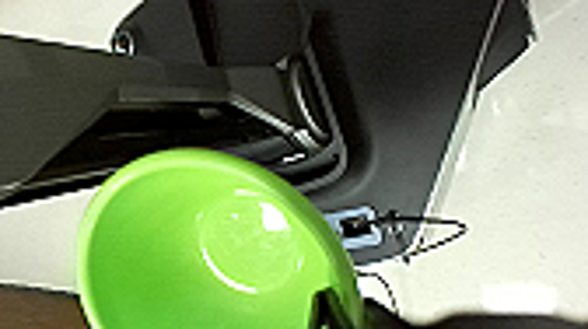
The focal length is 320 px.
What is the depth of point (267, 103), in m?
0.331
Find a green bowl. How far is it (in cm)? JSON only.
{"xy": [211, 246], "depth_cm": 17.5}
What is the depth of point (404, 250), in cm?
39.7
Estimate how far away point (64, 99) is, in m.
0.171
